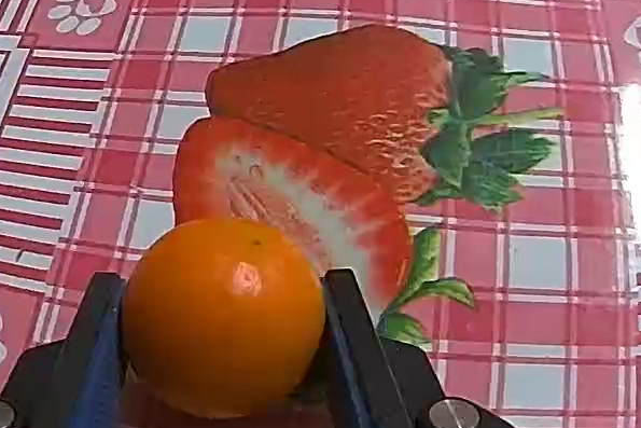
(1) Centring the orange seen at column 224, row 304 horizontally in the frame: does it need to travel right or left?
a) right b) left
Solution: a) right
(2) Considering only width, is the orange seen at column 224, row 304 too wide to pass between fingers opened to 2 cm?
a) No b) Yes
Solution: b) Yes
